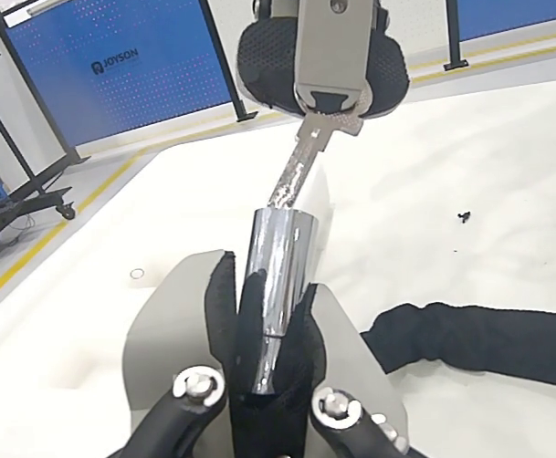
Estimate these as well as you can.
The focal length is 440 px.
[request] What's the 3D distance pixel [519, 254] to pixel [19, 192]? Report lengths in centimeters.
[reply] 341.0 centimeters
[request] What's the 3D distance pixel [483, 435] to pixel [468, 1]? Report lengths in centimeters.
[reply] 308.4 centimeters
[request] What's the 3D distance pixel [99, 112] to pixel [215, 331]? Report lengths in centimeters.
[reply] 379.1 centimeters
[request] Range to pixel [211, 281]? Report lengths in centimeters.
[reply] 11.7 centimeters
